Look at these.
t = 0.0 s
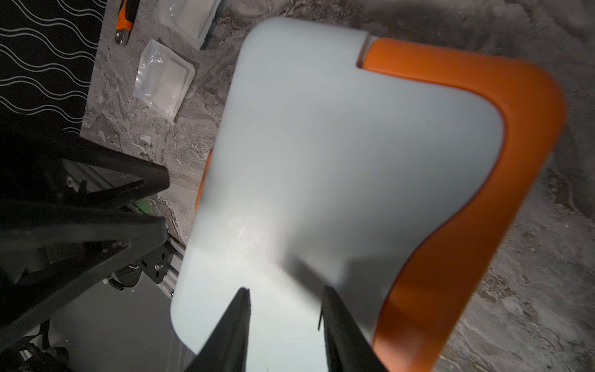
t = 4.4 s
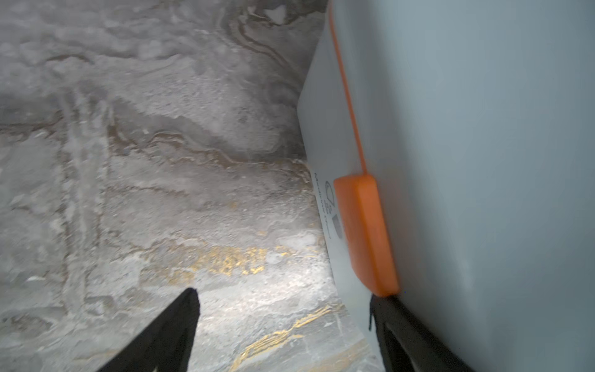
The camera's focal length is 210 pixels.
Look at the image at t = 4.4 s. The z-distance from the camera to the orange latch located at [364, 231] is 80mm.
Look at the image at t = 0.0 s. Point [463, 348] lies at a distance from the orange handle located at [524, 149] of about 238mm.
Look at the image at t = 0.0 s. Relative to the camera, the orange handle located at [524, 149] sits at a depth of 78mm.
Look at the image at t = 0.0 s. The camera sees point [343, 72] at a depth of 101mm.
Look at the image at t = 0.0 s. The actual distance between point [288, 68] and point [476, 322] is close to 286mm.
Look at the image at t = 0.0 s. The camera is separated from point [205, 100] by 319mm.
